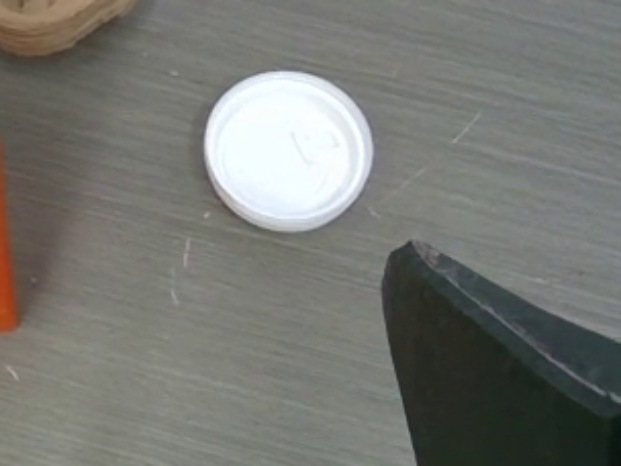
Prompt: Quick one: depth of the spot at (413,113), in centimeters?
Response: Looks like 54.9 cm.

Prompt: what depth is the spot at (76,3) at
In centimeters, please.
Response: The depth is 44.6 cm.

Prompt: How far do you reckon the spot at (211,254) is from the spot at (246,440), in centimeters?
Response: Best guess: 10.1 cm.

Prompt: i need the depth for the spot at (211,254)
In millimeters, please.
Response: Its depth is about 499 mm.

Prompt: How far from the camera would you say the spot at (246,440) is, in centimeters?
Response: 47.4 cm or so.

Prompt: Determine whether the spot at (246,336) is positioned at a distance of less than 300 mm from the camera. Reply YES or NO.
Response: NO.

